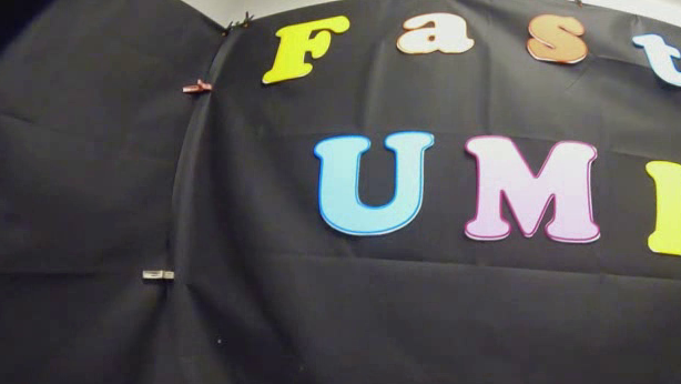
the spot at (x=207, y=87) vs the black cloth wall located at (x=463, y=342), which is further away
spot at (x=207, y=87)

As seen in the photo, which lies farther from the camera: the spot at (x=475, y=343) or the spot at (x=156, y=163)?
spot at (x=156, y=163)

how far is the black cloth wall located at (x=463, y=342) from the spot at (x=449, y=118) in real life
(Unit: mm) Roughly is fine. Leave out the unit.
702

Can you measure the spot at (x=202, y=299) to the spot at (x=193, y=312)? (Unit: mm) Roughly is fine. Leave out the unit.
67

Find the real distance, not the image one, between the spot at (x=475, y=343) and the spot at (x=207, y=87). (Unit: mm) Roughly is fine. Leave out the unit.
1394

How far does the spot at (x=429, y=49) sit from the spot at (x=156, y=163)? (Unit: mm) Roughly is fine. Leave out the unit.
964

